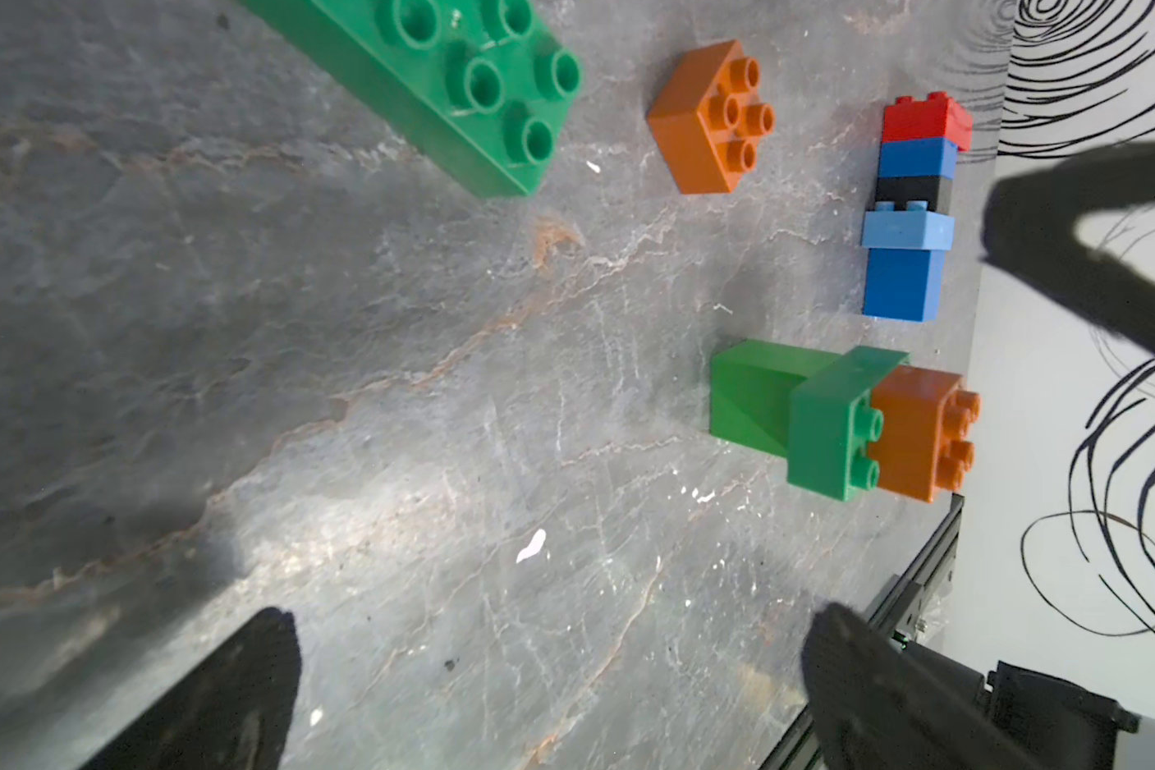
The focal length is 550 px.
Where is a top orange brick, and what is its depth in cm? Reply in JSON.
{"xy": [709, 118], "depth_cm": 16.4}
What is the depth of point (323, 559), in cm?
11.7
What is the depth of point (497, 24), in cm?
10.5
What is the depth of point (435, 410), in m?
0.132
